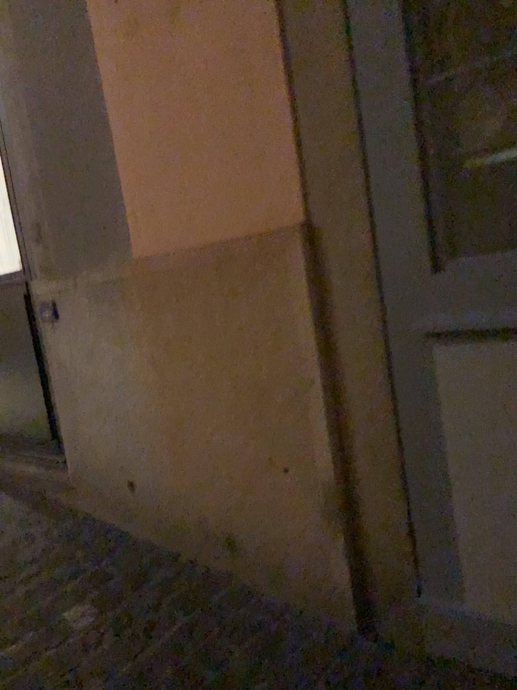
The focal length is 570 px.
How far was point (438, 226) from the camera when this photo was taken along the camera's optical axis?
126cm

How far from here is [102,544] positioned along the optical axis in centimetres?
205

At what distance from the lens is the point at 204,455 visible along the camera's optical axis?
1.83 m

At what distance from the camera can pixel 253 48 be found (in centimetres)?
143

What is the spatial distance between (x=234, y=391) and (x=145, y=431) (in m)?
0.49

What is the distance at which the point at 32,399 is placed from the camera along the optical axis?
2680mm

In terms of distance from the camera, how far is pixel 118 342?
2.01 metres

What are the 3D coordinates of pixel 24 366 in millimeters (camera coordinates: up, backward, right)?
(-133, -2621, -1065)

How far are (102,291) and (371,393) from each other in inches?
41.9

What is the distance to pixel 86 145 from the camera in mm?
1947

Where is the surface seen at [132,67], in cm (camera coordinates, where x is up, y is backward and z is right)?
(81, -173, -38)

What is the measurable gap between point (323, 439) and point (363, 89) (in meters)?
0.86

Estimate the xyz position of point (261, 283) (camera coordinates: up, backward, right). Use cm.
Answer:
(15, -155, 1)

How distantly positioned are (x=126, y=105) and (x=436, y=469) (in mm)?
1390

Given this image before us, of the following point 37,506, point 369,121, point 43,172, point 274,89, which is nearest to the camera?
point 369,121

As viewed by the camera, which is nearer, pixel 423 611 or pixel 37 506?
pixel 423 611

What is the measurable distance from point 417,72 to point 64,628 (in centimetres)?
171

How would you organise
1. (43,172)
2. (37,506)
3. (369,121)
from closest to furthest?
(369,121), (43,172), (37,506)

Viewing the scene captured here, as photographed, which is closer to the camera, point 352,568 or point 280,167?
point 280,167

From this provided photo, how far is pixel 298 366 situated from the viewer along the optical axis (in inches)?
59.4

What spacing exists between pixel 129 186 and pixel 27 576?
132 cm

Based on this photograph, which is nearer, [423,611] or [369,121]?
[369,121]

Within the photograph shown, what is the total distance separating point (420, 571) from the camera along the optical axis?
1.44 m
